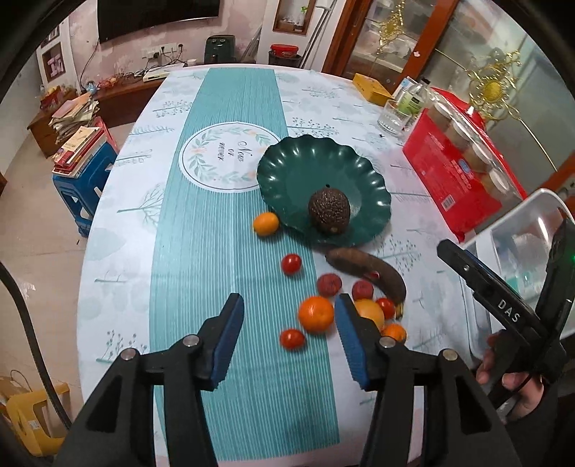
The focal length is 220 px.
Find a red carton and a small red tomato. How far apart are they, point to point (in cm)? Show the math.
Red carton: at (468, 192), depth: about 33.7 cm
Small red tomato: at (292, 339), depth: about 24.0 cm
Gap across the image: about 43.3 cm
Depth gap = 33.7 - 24.0 = 9.7 cm
Total distance = sqrt(gap across the image^2 + depth gap^2) = sqrt(43.3^2 + 9.7^2) = 44.4 cm
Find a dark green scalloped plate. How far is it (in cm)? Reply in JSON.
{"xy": [294, 167], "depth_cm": 38.3}
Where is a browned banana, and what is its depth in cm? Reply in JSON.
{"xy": [354, 261], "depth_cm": 29.8}
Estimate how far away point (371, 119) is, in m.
0.556
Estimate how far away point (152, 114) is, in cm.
40.2
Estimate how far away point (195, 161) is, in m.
0.357
